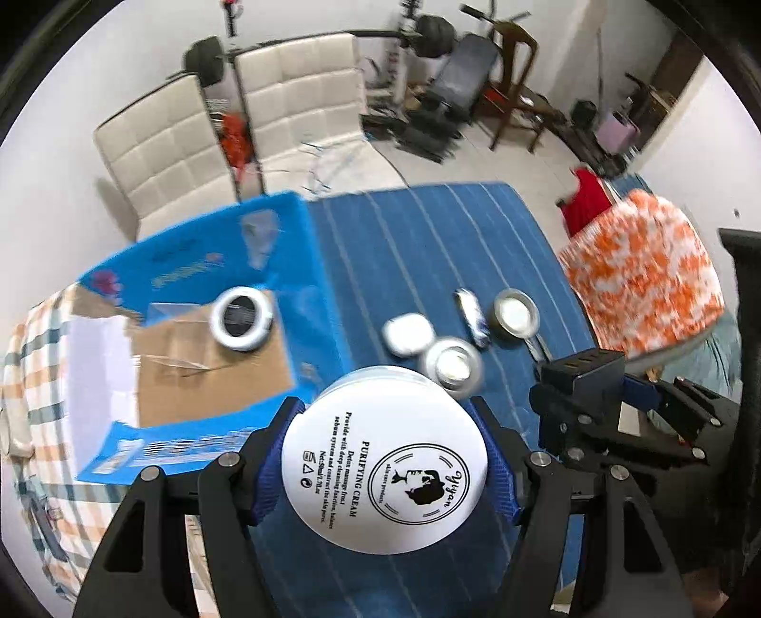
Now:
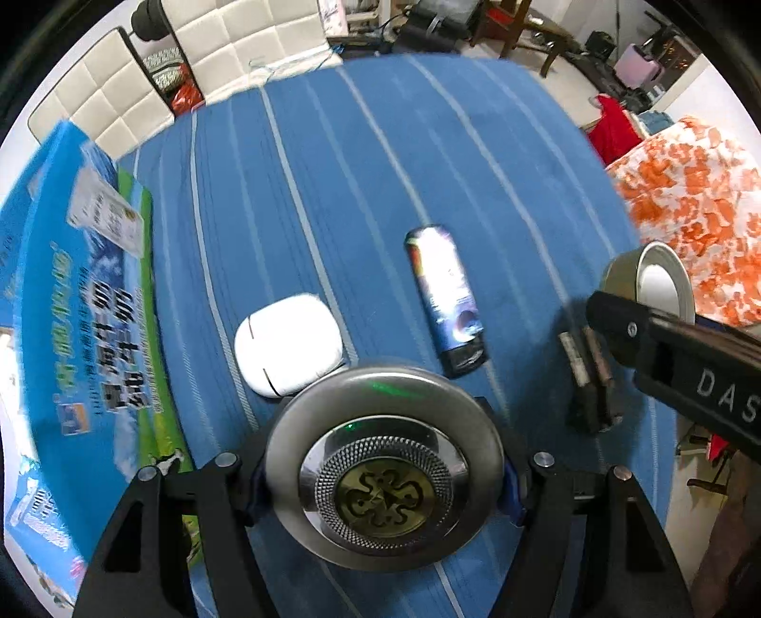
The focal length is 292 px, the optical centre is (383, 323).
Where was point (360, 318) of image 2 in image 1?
[438, 327]
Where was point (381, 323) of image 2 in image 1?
[448, 330]
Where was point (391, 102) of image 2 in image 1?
[444, 218]
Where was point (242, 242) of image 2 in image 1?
[376, 287]
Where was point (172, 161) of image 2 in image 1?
[313, 228]
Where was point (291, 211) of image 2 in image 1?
[401, 275]
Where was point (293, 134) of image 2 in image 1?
[395, 231]
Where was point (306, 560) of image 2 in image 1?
hidden
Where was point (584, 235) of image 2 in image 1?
[541, 291]
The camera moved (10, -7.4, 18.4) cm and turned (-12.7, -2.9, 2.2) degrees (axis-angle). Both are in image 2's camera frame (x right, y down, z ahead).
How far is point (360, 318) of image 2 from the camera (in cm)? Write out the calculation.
Match in image 1: (438, 327)
Lens distortion: small
With the camera's turn undone = (438, 327) rotated by (12.7, 2.9, -2.2) degrees = (454, 259)
Disparity in x = 454 − 360 = 94 px
Pixels from centre = 454 − 383 = 71 px
Depth = (focal length × move right − pixels from centre × move ahead) / disparity = (292 × 10 − 71 × 18.4) / 94 = (2920 − 1306.4) / 94 = 1613.6 / 94 = 17.2 cm
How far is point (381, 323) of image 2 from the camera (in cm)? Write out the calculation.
Match in image 1: (448, 330)
Lens distortion: small
With the camera's turn undone = (448, 330) rotated by (12.7, 2.9, -2.2) degrees = (464, 261)
Disparity in x = 464 − 381 = 83 px
Pixels from centre = 464 − 383 = 81 px
Depth = (focal length × move right − pixels from centre × move ahead) / disparity = (292 × 10 − 81 × 18.4) / 83 = (2920 − 1490.4) / 83 = 1429.6 / 83 = 17.2 cm
